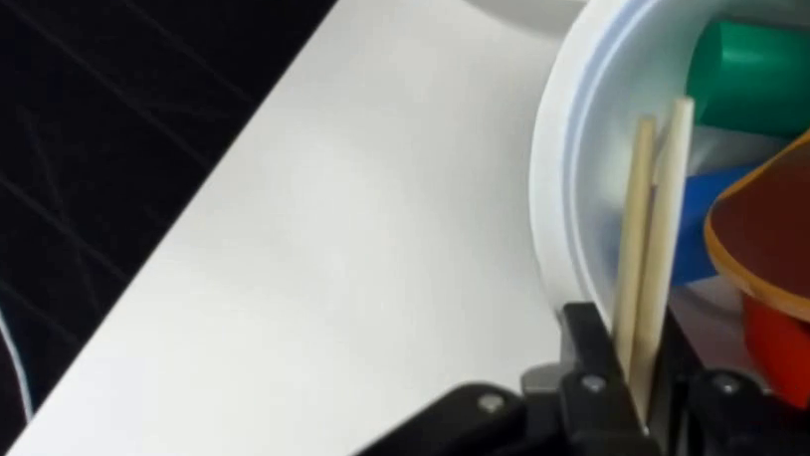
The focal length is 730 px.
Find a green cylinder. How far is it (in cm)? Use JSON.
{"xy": [770, 74], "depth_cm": 19.7}
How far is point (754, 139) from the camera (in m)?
0.219
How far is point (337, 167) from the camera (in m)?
0.236
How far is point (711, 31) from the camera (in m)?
0.203
